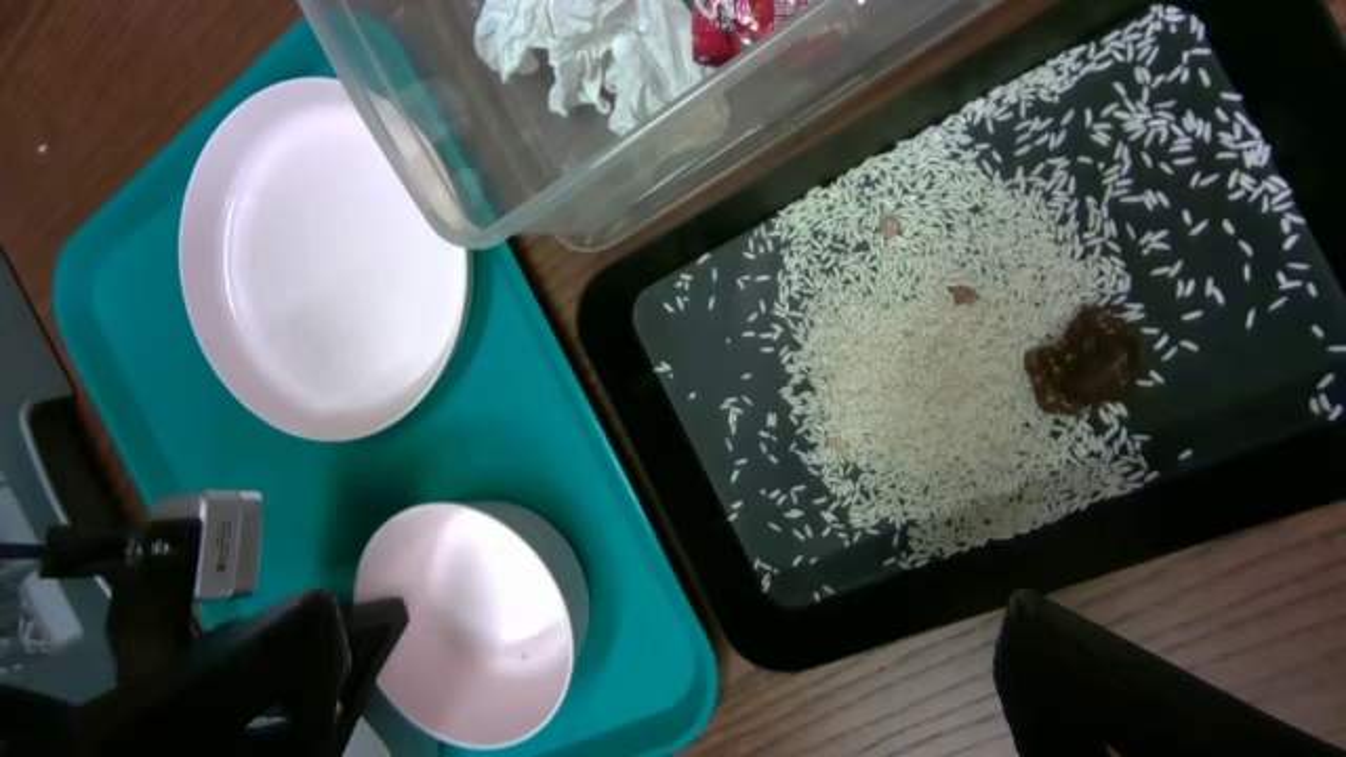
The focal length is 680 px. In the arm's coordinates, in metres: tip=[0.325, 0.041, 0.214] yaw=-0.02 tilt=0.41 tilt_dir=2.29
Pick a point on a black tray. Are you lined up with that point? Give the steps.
Black tray: pixel (1277, 49)
Spot straight below the gripper: (807, 393)
Offset right in the picture ≈ 0.159 m
Offset up in the picture ≈ 0.129 m
Picture right, in the arm's axes = (cos(yaw), sin(yaw)) = (cos(-0.02), sin(-0.02)) = (1.000, -0.020)
Picture up, in the arm's axes = (-sin(yaw), cos(yaw)) = (0.020, 1.000)
Move = offset right * picture right + offset up * picture up = 0.159 * (1.000, -0.020) + 0.129 * (0.020, 1.000) = (0.162, 0.126) m
New position = tip + move = (0.325, 0.041) + (0.162, 0.126) = (0.487, 0.167) m
Distance to move = sqrt(0.162^2 + 0.126^2) = 0.205 m
Lined up (within 0.02 m)? 0.205 >= 0.02, so no
